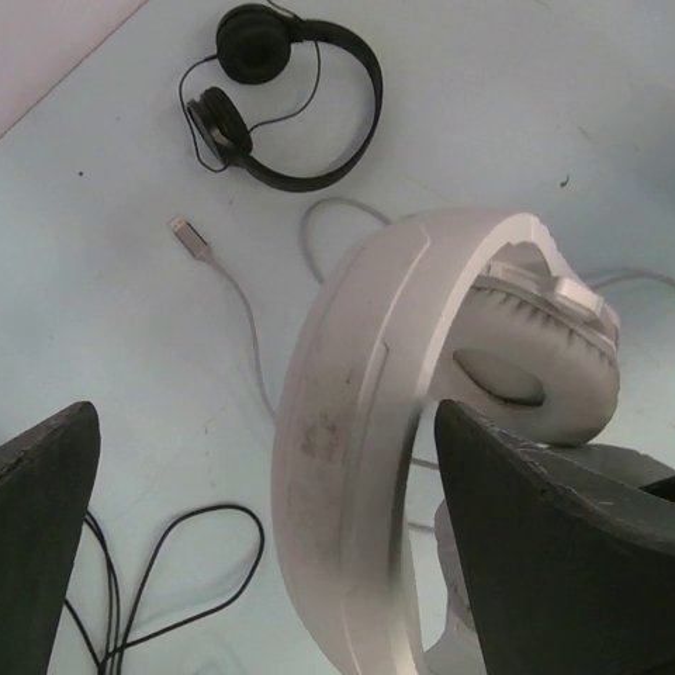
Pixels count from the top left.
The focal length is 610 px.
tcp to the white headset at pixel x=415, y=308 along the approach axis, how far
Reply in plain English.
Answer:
The approach-axis offset between the TCP and the white headset at pixel x=415, y=308 is 0.8 inches.
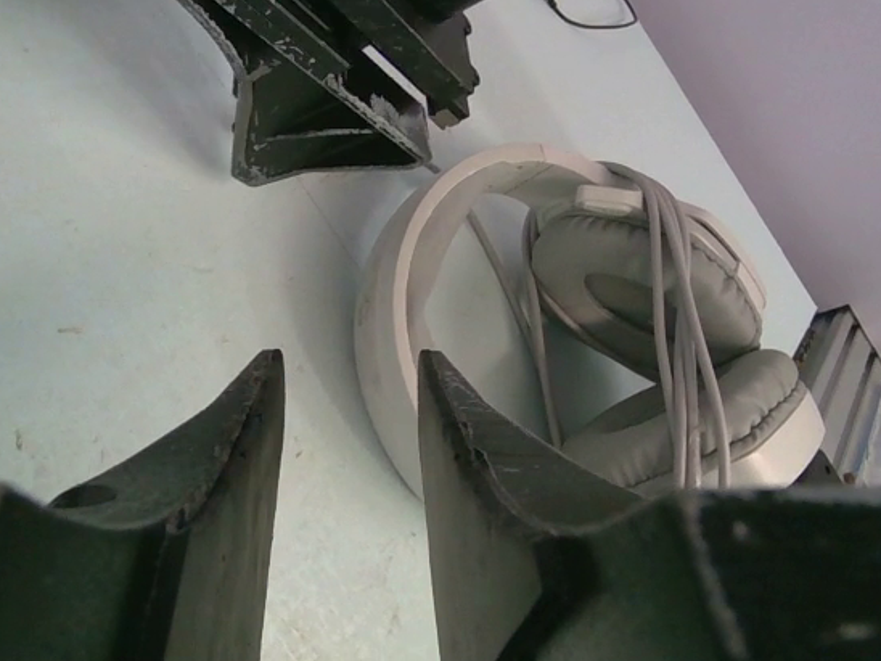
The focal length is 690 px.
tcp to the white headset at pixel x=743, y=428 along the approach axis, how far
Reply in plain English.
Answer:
The approach-axis offset between the TCP and the white headset at pixel x=743, y=428 is 1.6 inches.
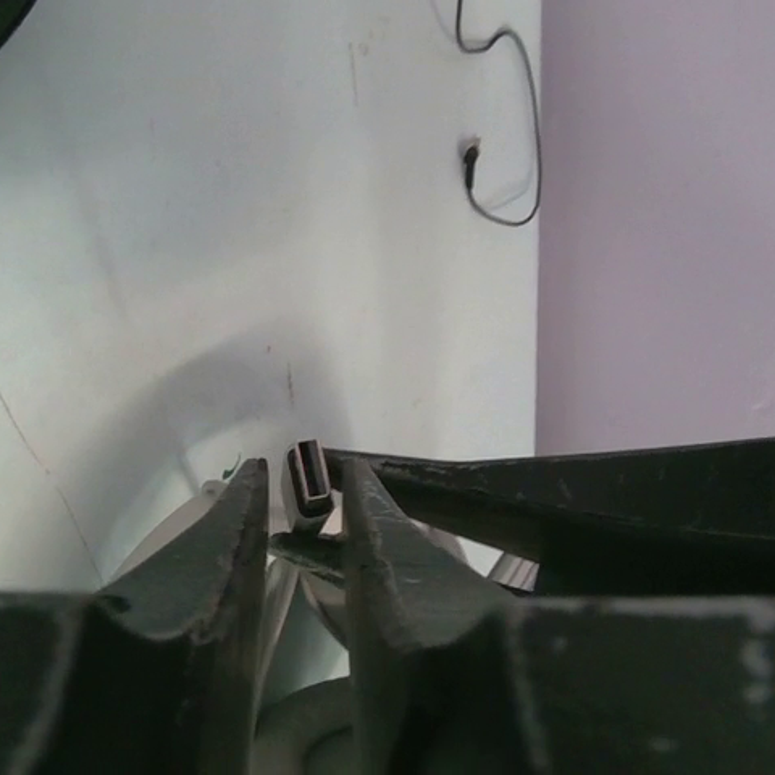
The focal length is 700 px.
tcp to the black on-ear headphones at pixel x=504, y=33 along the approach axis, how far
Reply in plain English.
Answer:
The approach-axis offset between the TCP and the black on-ear headphones at pixel x=504, y=33 is 14.2 inches.
